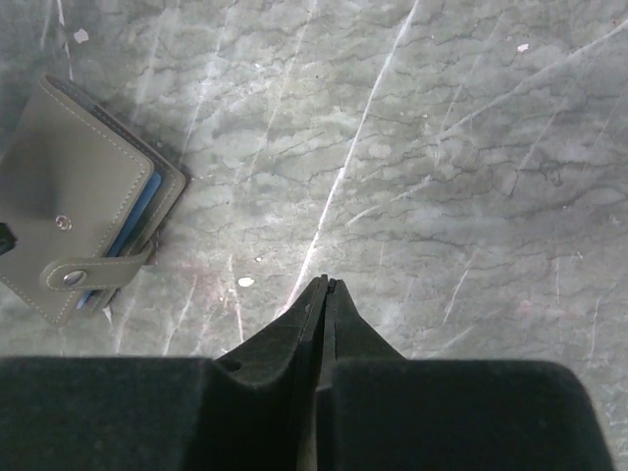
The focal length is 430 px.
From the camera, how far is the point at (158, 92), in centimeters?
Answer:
21 cm.
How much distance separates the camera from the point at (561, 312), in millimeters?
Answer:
202 mm.
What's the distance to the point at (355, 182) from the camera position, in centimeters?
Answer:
20 cm.
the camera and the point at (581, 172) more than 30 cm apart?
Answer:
No.
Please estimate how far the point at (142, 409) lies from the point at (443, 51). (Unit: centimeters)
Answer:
19 cm.
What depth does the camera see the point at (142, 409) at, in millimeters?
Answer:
32 mm.
